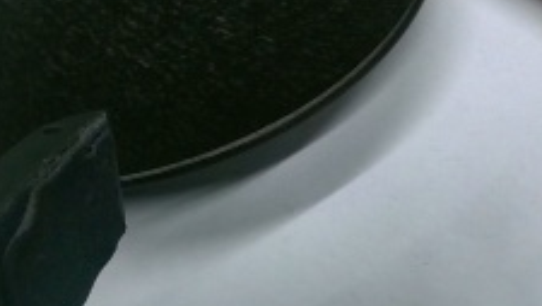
What's the camera's distance to the black plate at pixel (143, 6)?
Answer:
Roughly 7.7 inches
please estimate depth for pixel (107, 13)
Answer:
Roughly 7.7 inches
What's the depth to pixel (401, 83)?
Answer:
Roughly 6.4 inches
Guess how far pixel (340, 210) is from the lens.
Answer:
Roughly 5.5 inches
Of pixel (15, 104) and pixel (456, 239), which is a longer way from the camera?
Answer:
Pixel (15, 104)
